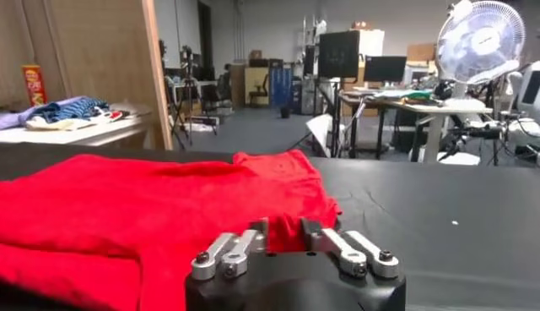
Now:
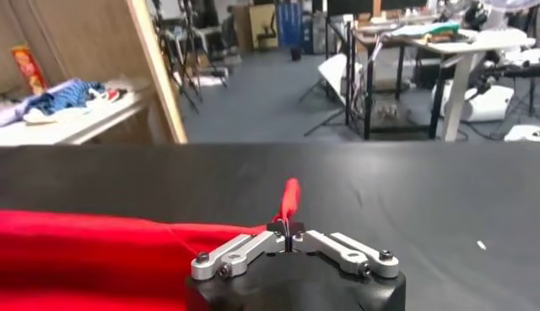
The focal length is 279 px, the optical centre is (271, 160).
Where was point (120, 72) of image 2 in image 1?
[124, 98]
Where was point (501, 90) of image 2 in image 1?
[469, 156]
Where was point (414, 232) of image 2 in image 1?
[399, 215]
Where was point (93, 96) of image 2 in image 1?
[97, 113]
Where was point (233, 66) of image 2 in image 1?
[224, 117]
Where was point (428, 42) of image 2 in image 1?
[405, 103]
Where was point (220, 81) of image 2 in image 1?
[211, 128]
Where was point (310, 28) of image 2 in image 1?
[300, 91]
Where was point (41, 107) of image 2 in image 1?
[45, 116]
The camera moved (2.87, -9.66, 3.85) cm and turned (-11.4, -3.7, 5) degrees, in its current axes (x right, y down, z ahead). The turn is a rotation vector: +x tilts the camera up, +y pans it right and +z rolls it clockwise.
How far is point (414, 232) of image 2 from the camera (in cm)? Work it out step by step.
In image 1: (399, 215)
Lens distortion: small
With the camera's turn undone = (399, 215) rotated by (11.4, 3.7, -5) degrees = (421, 147)
Shift in y = 147 − 232 = -85 px
Pixels from centre = 147 − 160 = -13 px
Depth = (focal length × move down − pixels from centre × move ahead) / shift = (279 × (-9.66) − (-13) × 3.85) / (-85) = (-2695.14 − (-50.05)) / (-85) = -2645.09 / (-85) = 31.1 cm
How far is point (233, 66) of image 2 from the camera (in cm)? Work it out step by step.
In image 1: (224, 117)
Lens distortion: small
With the camera's turn undone = (224, 117) rotated by (11.4, 3.7, -5) degrees = (234, 62)
Shift in y = 62 − 66 = -4 px, too small to triangulate
Depth by eye ≈ 570.7 cm
